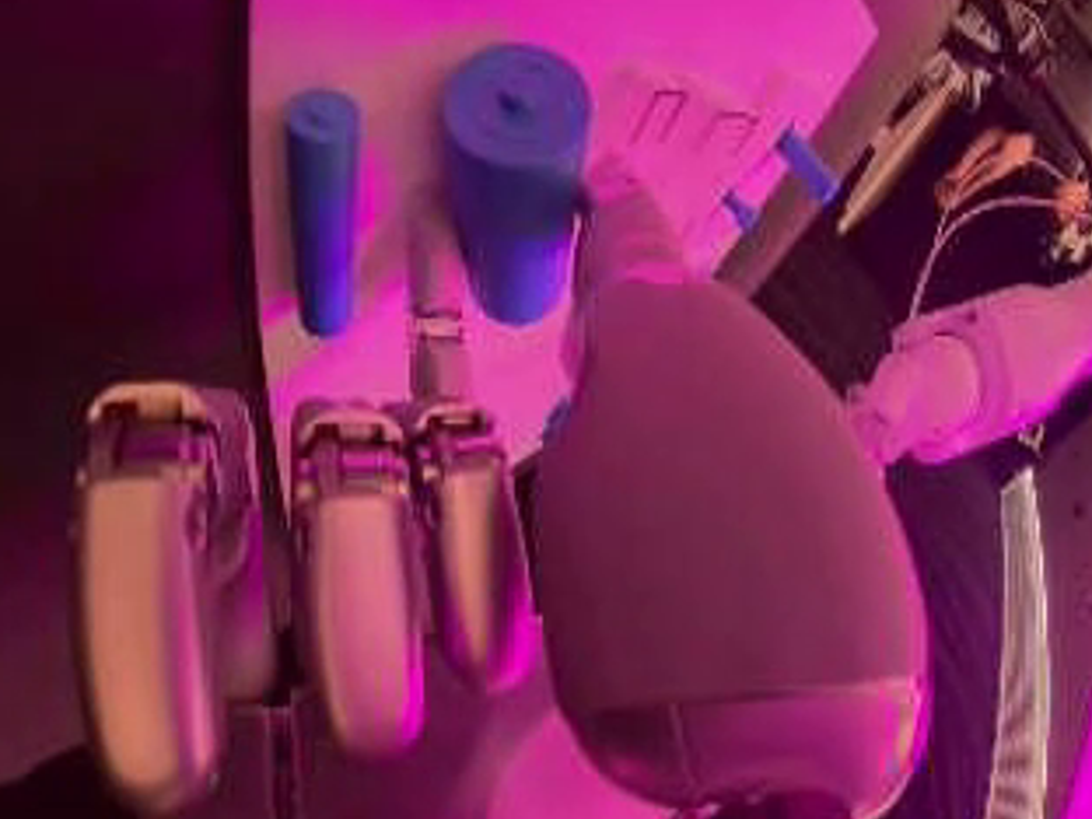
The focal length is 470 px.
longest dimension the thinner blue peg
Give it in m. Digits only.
0.047
